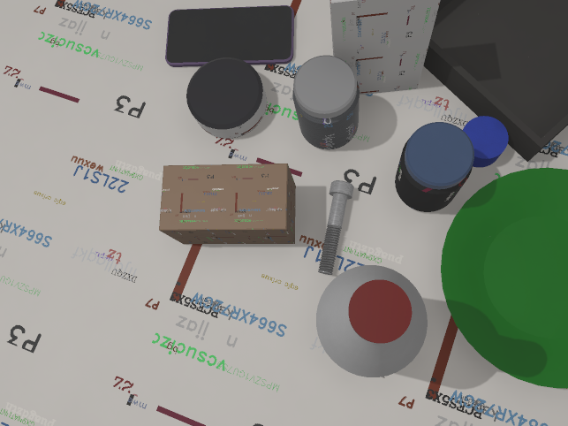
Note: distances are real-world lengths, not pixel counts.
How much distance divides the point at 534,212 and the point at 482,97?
0.130 metres

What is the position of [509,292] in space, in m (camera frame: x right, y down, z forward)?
(0.227, 0.081, 0.526)

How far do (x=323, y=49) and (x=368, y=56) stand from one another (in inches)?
4.44

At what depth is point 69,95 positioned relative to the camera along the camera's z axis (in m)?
0.645

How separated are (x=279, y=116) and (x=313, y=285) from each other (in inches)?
7.71

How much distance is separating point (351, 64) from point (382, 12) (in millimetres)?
85

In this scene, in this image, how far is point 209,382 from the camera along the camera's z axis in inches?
21.53

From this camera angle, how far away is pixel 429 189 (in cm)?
48.5

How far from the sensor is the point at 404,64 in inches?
21.15

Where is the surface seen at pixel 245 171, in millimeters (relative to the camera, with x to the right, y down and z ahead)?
(-37, -40, 514)

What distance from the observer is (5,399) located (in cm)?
56.9

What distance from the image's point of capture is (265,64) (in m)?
0.620

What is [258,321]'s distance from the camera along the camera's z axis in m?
0.555

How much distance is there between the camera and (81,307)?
0.582 meters

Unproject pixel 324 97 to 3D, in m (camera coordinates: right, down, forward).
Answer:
(0.038, -0.108, 0.499)

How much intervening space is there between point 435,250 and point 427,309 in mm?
62

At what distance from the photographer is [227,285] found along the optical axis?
1.863ft
